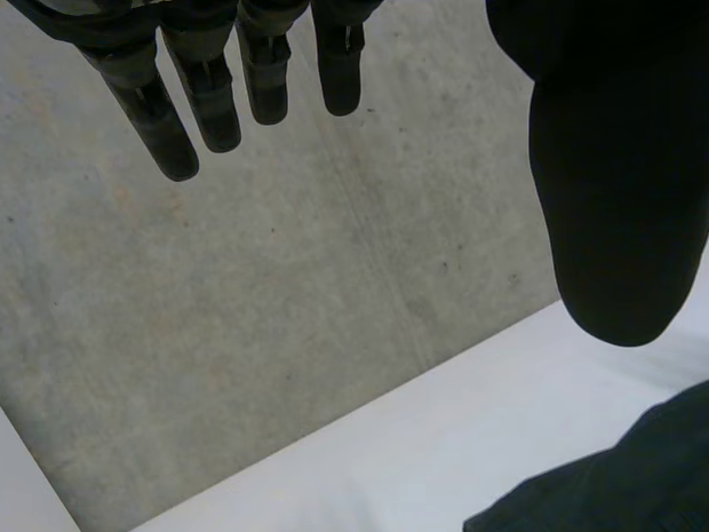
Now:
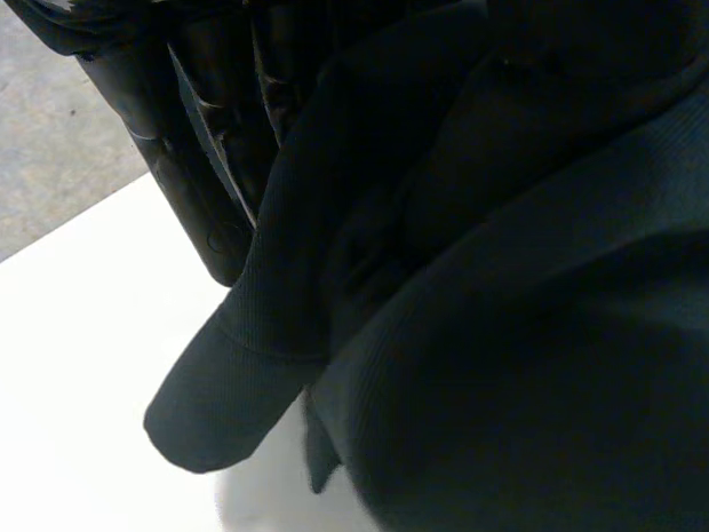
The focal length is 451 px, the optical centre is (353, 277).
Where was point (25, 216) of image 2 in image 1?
[238, 451]
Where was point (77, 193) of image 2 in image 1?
[277, 436]
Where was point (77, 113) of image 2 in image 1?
[291, 378]
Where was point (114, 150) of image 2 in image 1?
[310, 404]
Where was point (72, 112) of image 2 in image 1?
[288, 377]
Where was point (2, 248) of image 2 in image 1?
[216, 474]
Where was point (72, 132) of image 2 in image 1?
[285, 391]
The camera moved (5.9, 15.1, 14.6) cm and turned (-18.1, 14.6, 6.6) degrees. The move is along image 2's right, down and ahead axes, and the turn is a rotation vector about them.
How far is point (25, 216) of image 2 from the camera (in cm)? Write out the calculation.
Same point in image 1: (238, 451)
Lens distortion: small
With the camera's turn undone = (238, 451) rotated by (18.1, -14.6, -6.6) degrees = (132, 328)
Disparity in y = 328 - 216 = 112 px
Pixels from centre = 328 - 277 = 51 px
Depth = (focal length * move down - pixels from centre * move ahead) / disparity = (451 * 15.1 - 51 * 14.6) / 112 = (6810.1 - 744.6) / 112 = 6065.5 / 112 = 54.2 cm
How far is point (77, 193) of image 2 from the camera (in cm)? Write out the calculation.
Same point in image 1: (277, 436)
Lens distortion: small
With the camera's turn undone = (277, 436) rotated by (18.1, -14.6, -6.6) degrees = (171, 307)
Disparity in y = 307 - 193 = 114 px
Pixels from centre = 307 - 277 = 30 px
Depth = (focal length * move down - pixels from centre * move ahead) / disparity = (451 * 15.1 - 30 * 14.6) / 114 = (6810.1 - 438) / 114 = 6372.1 / 114 = 55.9 cm
